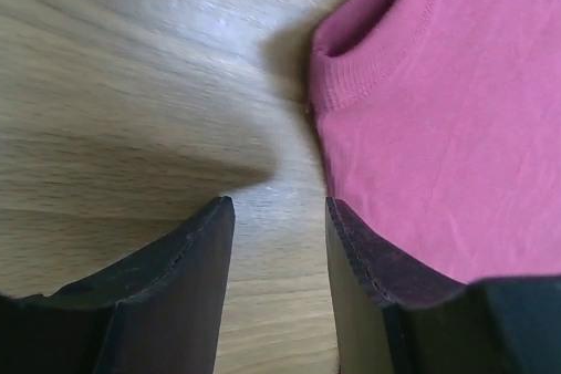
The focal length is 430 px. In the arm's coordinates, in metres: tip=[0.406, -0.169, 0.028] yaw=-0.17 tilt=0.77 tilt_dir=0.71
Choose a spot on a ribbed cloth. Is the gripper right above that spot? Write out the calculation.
Ribbed cloth: pixel (477, 81)
Where the gripper would land: (261, 194)
Offset right in the image ≈ 0.111 m
Offset up in the image ≈ 0.033 m
Image right, in the arm's axes = (cos(yaw), sin(yaw)) = (cos(-0.17), sin(-0.17)) = (0.986, -0.169)
Image up, in the arm's axes = (-sin(yaw), cos(yaw)) = (0.169, 0.986)
Move = offset right × image right + offset up × image up = 0.111 × (0.986, -0.169) + 0.033 × (0.169, 0.986) = (0.115, 0.014) m
Goal = tip + move = (0.406, -0.169) + (0.115, 0.014) = (0.521, -0.155) m
Distance to move = √(0.115² + 0.014²) = 0.116 m
Lined up (within 0.02 m)? 0.116 ≥ 0.02, so no
